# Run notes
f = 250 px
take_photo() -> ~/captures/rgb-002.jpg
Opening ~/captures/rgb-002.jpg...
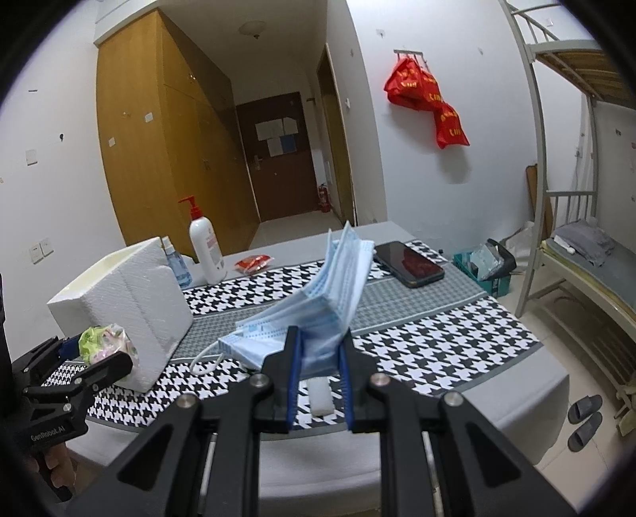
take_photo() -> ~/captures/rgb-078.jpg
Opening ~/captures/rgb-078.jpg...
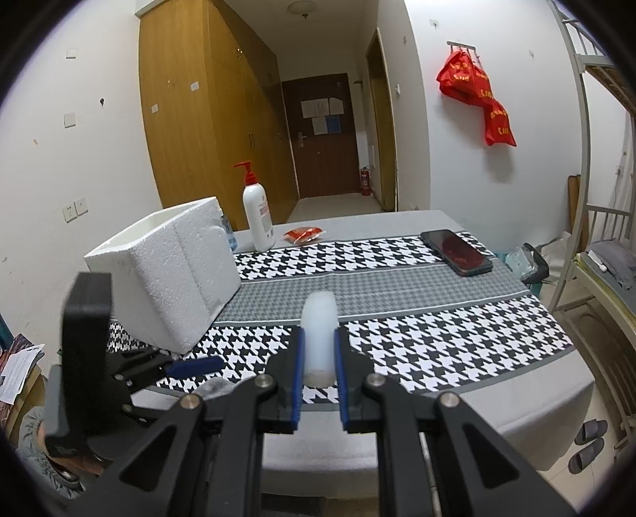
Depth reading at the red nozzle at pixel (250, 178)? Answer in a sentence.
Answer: The camera is 0.47 m from the red nozzle at pixel (250, 178).
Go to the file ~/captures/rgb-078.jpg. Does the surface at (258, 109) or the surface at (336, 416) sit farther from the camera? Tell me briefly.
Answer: Looks like the surface at (258, 109).
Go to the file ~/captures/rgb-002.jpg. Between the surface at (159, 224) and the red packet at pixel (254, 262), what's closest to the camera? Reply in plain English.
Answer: The red packet at pixel (254, 262), by the look of it.
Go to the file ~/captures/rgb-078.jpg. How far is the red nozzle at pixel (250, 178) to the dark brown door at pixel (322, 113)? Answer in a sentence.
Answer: I'd say 3.60 m.
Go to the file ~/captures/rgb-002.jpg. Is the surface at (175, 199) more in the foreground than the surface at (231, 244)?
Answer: Yes
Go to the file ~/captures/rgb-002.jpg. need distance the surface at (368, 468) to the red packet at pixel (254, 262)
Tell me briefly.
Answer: About 0.44 m.
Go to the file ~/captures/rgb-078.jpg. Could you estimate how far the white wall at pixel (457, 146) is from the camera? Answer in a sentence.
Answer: That's 1.11 m.
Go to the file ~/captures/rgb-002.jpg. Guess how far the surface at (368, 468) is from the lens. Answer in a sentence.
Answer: I'd say 0.15 m.
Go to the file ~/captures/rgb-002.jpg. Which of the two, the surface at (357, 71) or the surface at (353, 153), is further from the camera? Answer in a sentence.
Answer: The surface at (353, 153) is further.
